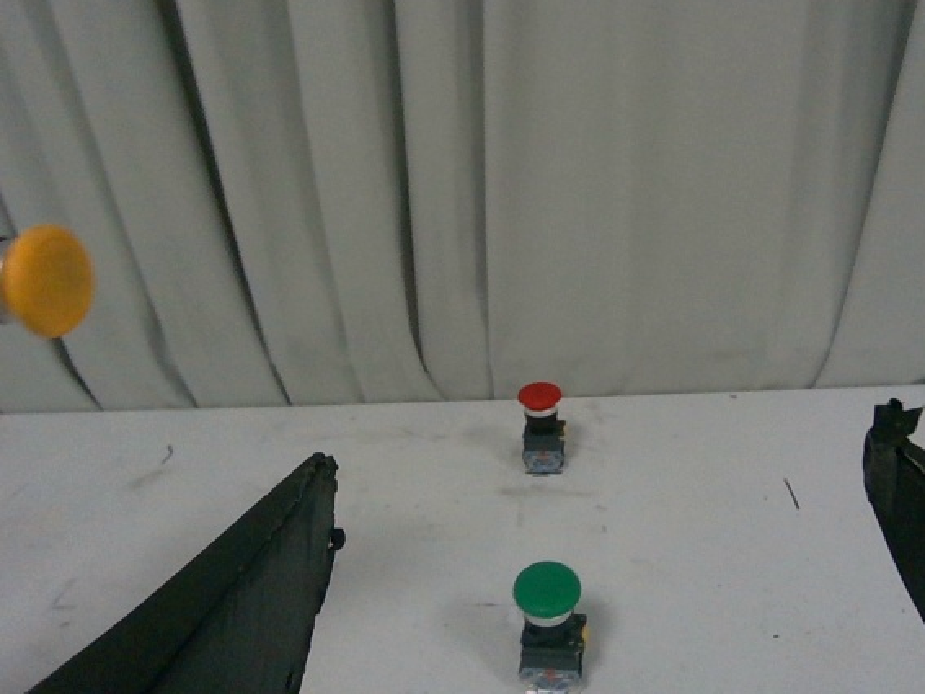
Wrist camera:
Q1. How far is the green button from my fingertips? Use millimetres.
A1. about 286 mm

